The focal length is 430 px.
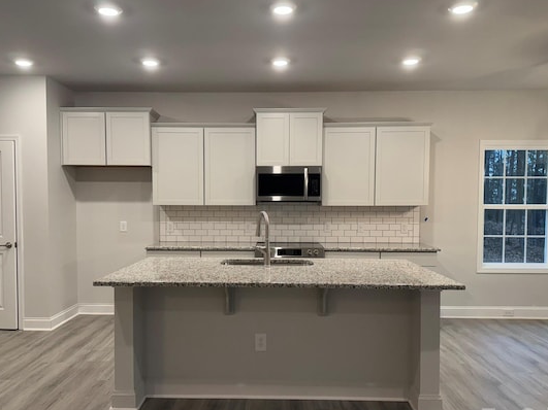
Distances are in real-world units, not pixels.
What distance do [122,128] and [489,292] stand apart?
4508mm

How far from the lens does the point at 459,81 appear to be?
4.59 m

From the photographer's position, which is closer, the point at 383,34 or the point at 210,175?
the point at 383,34

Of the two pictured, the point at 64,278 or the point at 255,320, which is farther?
the point at 64,278

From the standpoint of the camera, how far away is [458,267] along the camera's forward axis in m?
4.97

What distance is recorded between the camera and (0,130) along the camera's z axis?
13.9ft

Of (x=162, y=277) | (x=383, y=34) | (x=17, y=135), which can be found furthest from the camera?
(x=17, y=135)

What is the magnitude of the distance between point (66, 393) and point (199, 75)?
9.92 ft

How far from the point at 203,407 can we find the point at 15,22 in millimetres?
2918

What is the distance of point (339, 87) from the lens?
4.73 meters

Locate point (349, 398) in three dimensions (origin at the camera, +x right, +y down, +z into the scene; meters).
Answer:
(0.50, 1.28, 2.80)

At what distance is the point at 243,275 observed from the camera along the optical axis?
8.32 feet

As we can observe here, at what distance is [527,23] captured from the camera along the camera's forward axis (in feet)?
10.1

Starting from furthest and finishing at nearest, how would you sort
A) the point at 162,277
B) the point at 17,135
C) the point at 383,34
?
the point at 17,135, the point at 383,34, the point at 162,277

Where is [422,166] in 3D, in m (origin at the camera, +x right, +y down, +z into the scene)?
(1.58, -0.41, 4.63)

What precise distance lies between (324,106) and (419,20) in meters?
2.01

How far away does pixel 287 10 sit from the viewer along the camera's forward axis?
2.80 m

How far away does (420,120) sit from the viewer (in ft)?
16.2

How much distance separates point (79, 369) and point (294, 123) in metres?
3.07

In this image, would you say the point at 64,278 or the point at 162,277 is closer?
the point at 162,277

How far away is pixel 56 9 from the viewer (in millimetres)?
2762

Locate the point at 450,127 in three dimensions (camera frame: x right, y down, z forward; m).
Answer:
(2.00, -0.88, 4.97)

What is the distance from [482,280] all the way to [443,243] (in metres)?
0.61
